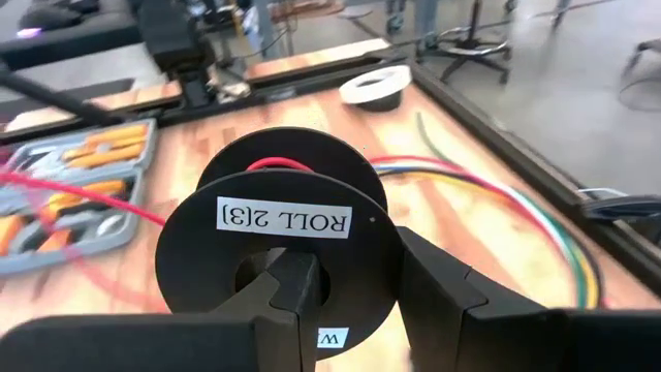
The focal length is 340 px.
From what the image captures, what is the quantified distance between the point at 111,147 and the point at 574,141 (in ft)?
6.81

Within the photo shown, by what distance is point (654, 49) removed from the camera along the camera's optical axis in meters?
2.17

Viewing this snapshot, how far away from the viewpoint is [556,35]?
2.73 metres

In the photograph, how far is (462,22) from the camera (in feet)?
9.10

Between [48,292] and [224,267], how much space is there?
372 mm

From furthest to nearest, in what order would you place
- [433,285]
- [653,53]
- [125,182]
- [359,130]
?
[653,53], [359,130], [125,182], [433,285]

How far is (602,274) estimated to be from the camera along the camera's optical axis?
29.6 centimetres

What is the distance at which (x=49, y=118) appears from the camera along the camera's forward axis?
594mm

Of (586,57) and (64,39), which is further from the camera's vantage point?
(586,57)

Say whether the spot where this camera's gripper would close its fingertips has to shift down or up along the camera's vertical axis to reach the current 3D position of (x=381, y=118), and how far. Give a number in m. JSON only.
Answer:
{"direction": "up", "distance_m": 0.124}

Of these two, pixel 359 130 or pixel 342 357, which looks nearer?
pixel 342 357

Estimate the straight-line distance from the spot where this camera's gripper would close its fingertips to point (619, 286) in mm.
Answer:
311

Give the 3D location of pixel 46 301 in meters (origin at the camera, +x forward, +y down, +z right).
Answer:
(0.332, 0.116, -0.283)

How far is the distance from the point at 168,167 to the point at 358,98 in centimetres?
30.0

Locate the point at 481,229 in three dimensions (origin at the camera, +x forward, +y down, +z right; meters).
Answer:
(0.350, 0.047, 0.162)

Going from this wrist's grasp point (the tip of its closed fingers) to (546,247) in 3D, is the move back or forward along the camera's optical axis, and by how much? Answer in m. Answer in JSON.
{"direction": "forward", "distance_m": 0.218}

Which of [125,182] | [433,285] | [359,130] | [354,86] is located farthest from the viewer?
[354,86]

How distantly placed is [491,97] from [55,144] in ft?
7.33

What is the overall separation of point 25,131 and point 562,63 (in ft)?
9.68

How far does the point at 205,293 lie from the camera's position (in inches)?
3.64

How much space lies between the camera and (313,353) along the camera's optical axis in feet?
0.27

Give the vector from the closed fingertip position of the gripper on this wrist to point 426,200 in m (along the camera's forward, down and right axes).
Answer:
(0.279, -0.001, 0.103)

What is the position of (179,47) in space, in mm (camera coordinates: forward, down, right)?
(477, -199, -214)

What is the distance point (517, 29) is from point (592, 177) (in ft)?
6.18

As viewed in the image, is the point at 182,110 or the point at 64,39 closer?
the point at 182,110

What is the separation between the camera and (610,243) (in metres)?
0.31

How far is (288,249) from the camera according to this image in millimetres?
85
